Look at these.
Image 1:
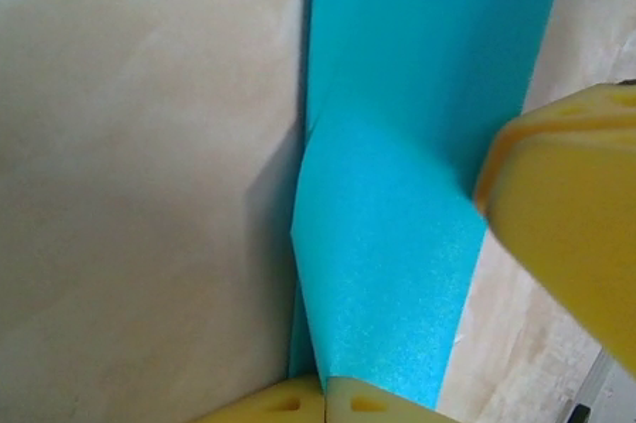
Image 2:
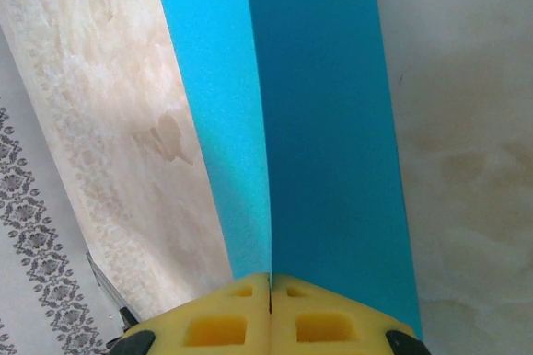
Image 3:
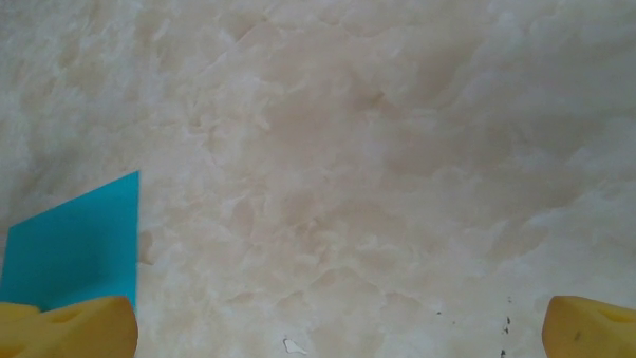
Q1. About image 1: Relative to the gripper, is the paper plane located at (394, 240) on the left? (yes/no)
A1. no

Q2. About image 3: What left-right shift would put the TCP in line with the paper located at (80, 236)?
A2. 0.226 m to the left

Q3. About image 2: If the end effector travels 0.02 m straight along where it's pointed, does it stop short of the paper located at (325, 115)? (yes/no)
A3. no

